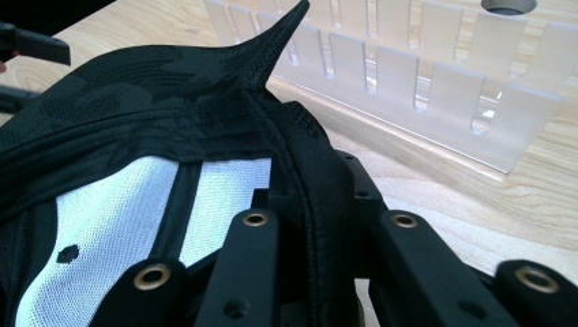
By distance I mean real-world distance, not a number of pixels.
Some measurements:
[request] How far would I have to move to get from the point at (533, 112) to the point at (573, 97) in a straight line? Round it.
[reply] ~4 inches.
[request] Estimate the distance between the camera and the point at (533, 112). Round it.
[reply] ~6 inches.
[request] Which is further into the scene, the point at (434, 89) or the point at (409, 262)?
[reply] The point at (434, 89).
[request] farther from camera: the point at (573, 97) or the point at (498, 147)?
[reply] The point at (573, 97).
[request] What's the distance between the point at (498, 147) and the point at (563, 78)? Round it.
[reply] ~3 inches.
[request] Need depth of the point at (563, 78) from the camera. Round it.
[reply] ~8 inches.
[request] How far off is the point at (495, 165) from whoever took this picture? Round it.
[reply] ~8 inches.
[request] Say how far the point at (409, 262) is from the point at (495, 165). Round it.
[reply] ~7 inches.
